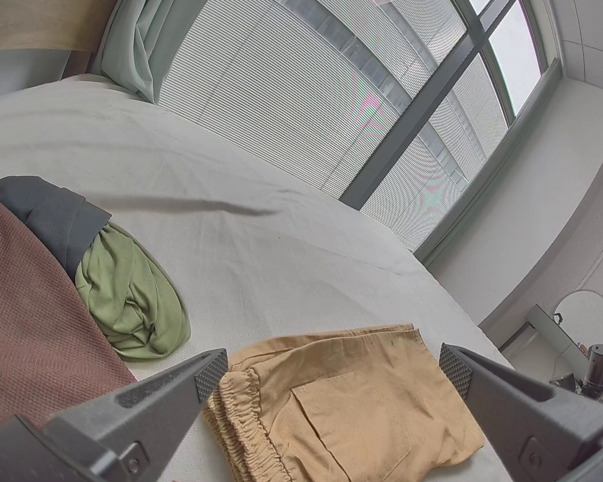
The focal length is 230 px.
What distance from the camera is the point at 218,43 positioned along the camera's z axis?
76.5 centimetres

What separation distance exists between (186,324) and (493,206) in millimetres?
2318

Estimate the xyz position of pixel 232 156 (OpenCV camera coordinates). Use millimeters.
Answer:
(-261, -313, 817)

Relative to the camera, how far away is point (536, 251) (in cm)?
126.6

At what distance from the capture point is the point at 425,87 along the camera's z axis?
1.184 meters

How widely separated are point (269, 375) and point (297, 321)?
0.163m

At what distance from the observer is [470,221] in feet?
5.738

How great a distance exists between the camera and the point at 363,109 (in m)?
1.191

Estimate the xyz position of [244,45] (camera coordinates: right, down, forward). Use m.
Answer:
(-0.275, -0.850, 0.807)

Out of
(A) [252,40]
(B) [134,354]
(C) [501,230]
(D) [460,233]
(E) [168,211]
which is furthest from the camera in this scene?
(D) [460,233]

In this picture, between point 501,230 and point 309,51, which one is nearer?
point 309,51

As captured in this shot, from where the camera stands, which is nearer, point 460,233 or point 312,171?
point 312,171

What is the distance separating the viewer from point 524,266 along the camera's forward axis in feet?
4.371

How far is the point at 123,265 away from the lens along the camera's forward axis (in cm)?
19.4

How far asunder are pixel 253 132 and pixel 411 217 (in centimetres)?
138.4

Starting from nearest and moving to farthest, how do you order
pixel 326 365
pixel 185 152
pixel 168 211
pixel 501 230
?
pixel 326 365 < pixel 168 211 < pixel 185 152 < pixel 501 230

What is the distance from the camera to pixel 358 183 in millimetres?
1477

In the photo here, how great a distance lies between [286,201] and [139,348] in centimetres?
62.9

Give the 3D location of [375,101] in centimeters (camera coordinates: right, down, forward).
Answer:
(42.0, -83.5, 117.8)

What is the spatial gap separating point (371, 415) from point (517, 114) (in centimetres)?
262.4

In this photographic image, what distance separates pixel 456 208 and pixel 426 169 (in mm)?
549

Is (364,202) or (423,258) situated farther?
(423,258)

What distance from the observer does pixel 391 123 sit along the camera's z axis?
1302 millimetres
